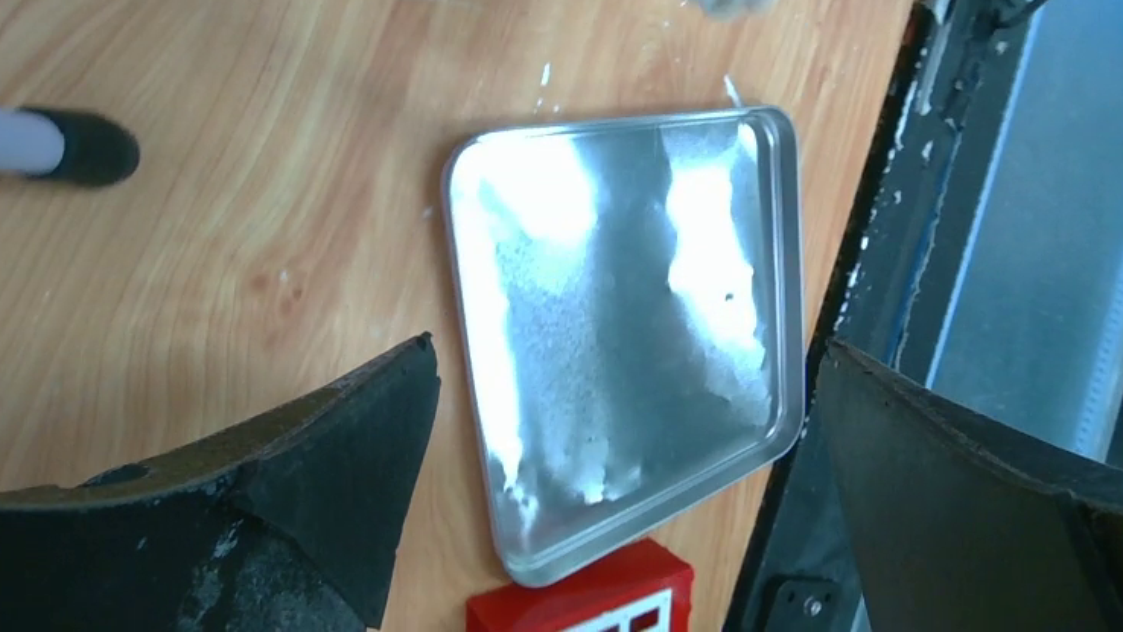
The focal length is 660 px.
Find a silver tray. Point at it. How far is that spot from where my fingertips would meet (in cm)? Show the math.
Where the fingertips would meet: at (628, 350), depth ≈ 14.9 cm
Silver tray: at (624, 220), depth ≈ 28.5 cm
Ahead = object depth − fingertip depth = 28.5 − 14.9 = 13.6 cm
Right of the fingertips ≈ -0.3 cm
Down from the fingertips ≈ -4.0 cm
Total distance = √(ahead² + right² + down²) = √(13.6² + (-0.3)² + (-4.0)²) = 14.2 cm
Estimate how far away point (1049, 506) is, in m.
0.068
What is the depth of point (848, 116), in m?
0.373
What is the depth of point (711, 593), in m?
0.357
